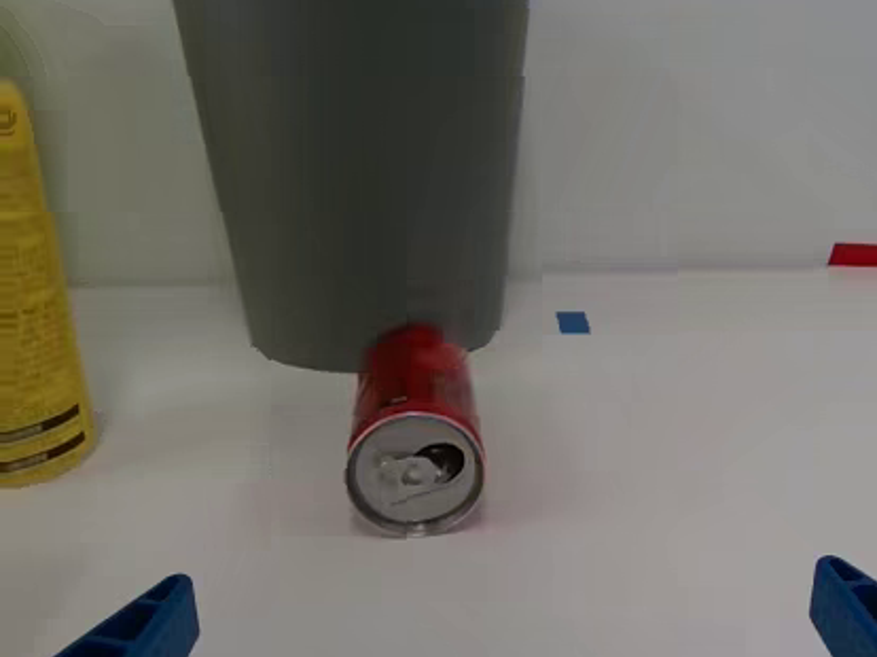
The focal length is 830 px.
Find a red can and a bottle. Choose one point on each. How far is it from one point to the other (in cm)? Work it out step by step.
Red can: at (414, 444), depth ~ 30.7 cm
Bottle: at (43, 401), depth ~ 34.6 cm
Difference across the image ~ 16.0 cm
Depth difference = 34.6 - 30.7 = 3.9 cm
Straight-line distance = sqrt(difference across the image**2 + depth difference**2) = sqrt(16.0**2 + 3.9**2) = 16.5 cm
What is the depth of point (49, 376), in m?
0.345
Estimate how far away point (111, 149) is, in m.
0.569
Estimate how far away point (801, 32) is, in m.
0.577
